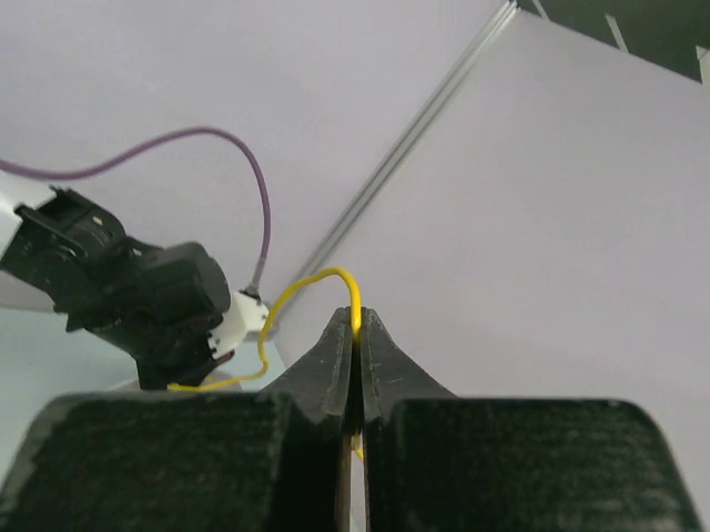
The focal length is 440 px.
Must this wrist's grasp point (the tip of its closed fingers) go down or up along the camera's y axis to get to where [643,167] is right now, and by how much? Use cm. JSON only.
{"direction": "up", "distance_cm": 16.8}

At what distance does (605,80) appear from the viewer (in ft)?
2.31

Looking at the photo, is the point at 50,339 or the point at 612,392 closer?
the point at 612,392

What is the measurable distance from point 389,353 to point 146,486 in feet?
0.25

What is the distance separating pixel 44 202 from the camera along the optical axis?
351mm

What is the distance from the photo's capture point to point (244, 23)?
26.44 inches

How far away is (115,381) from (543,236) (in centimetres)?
78.3

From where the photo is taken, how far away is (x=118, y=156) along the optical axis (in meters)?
0.71

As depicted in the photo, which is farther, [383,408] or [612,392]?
[612,392]

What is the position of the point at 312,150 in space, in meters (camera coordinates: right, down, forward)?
(-0.096, -0.239, 0.875)

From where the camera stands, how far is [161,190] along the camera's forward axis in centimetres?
78.5

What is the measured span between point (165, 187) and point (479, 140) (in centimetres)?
59.9

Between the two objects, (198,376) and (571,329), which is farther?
(571,329)

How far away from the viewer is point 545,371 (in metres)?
0.68

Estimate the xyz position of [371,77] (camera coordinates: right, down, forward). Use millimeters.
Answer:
(21, -368, 829)

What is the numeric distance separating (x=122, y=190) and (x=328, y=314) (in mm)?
505

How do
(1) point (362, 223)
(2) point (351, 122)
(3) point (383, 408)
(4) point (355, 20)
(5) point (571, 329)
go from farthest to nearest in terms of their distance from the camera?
(1) point (362, 223) → (2) point (351, 122) → (4) point (355, 20) → (5) point (571, 329) → (3) point (383, 408)

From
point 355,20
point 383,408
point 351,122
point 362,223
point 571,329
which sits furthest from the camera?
point 362,223

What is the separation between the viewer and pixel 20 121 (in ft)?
2.04

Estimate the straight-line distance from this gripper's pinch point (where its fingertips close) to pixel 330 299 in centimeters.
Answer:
89.2

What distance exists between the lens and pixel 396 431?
0.04 m

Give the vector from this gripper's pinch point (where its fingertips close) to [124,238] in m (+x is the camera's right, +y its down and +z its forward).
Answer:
(-0.211, -0.044, 0.240)

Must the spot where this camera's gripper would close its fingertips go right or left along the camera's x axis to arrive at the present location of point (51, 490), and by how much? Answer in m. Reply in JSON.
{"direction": "left", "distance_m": 0.021}

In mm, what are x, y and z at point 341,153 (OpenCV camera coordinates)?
(-40, -242, 912)

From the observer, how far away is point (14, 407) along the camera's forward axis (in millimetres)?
631

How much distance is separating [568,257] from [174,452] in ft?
2.44

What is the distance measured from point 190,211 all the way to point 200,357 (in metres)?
0.47
